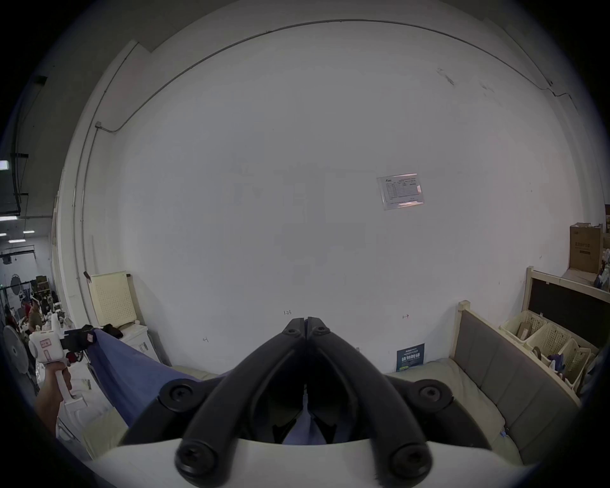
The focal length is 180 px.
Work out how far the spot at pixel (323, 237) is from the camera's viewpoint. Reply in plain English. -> From where the picture was taken, the spot at pixel (323, 237) is about 85.6 cm away.
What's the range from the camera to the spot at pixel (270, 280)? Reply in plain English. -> The spot at pixel (270, 280) lies at roughly 90.5 cm from the camera.
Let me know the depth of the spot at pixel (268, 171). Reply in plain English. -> The z-distance from the camera to the spot at pixel (268, 171) is 88.0 cm.
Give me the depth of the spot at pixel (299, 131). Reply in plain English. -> Relative to the camera, the spot at pixel (299, 131) sits at a depth of 84.4 cm.
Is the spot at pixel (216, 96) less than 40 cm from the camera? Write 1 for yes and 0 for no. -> 0
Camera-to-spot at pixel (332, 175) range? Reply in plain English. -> From where the picture was taken, the spot at pixel (332, 175) is about 83.5 cm away.
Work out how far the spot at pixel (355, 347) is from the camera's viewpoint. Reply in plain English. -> Looking through the camera, the spot at pixel (355, 347) is about 85.3 cm away.
